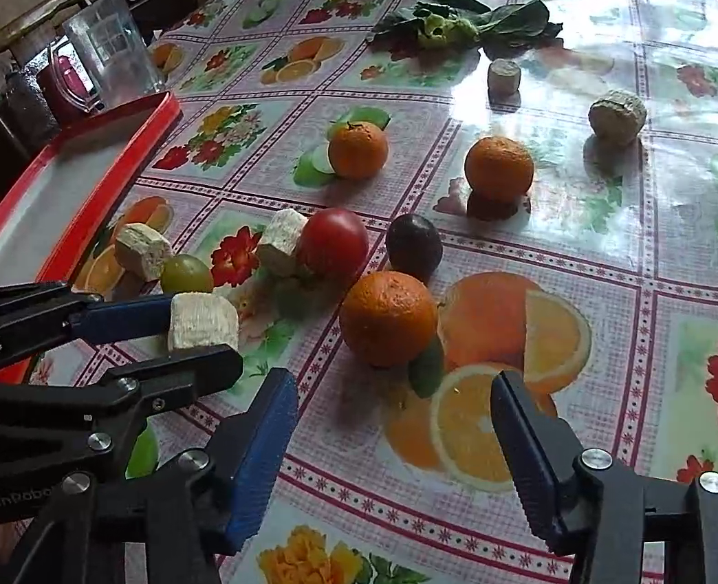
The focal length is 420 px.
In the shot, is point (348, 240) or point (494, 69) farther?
point (494, 69)

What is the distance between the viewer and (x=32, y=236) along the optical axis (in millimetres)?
315

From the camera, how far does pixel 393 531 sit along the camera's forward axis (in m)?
0.13

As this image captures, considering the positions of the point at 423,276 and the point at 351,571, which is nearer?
the point at 351,571

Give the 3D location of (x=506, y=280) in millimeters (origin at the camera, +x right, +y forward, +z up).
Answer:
(63, 175, 5)

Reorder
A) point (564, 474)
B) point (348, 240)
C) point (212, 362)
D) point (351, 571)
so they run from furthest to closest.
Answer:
1. point (348, 240)
2. point (212, 362)
3. point (351, 571)
4. point (564, 474)

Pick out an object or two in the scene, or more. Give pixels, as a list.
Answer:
- clear pitcher (110, 49)

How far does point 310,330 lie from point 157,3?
1.66m

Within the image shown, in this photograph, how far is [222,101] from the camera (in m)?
0.36

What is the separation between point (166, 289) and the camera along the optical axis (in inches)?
7.93

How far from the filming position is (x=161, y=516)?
0.203 feet

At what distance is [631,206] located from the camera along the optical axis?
17.9 cm

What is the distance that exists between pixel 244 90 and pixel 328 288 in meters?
0.27

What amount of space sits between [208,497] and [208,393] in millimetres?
81

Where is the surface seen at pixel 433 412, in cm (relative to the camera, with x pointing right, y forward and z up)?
(2.7, 15.0, -4.4)

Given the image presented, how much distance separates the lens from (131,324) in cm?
17.1

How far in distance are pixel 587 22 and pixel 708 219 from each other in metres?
0.24

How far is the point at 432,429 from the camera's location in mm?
146
